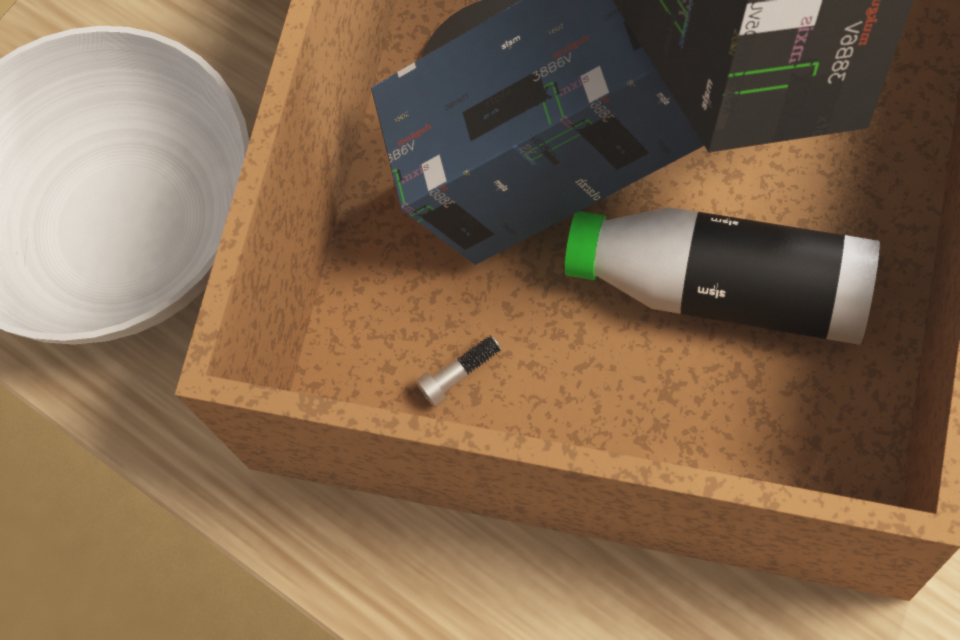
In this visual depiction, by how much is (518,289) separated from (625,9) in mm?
155

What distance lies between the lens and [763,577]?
26.70 inches

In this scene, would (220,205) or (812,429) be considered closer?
(812,429)

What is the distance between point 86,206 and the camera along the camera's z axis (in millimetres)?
769

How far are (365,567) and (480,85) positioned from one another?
8.67 inches

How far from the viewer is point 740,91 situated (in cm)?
56.4

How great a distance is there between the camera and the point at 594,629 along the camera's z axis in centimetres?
67.8

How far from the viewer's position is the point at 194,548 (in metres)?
1.610

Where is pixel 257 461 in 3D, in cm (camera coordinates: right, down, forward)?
(-10.0, 6.3, 69.8)

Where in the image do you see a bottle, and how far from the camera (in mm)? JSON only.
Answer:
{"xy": [731, 269], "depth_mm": 676}

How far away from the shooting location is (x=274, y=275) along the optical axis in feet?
2.205

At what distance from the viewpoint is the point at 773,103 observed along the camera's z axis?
575 millimetres

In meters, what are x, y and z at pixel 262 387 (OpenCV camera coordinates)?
(-0.084, 0.026, 0.604)

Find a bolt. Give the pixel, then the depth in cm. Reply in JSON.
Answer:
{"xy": [456, 371], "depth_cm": 70.8}

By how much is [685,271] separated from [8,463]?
1.162 meters

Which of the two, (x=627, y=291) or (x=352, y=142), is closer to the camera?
(x=627, y=291)

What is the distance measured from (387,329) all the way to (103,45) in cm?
19.4

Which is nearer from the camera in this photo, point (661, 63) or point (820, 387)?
point (661, 63)

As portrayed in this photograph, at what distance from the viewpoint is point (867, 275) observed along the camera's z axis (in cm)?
66.7
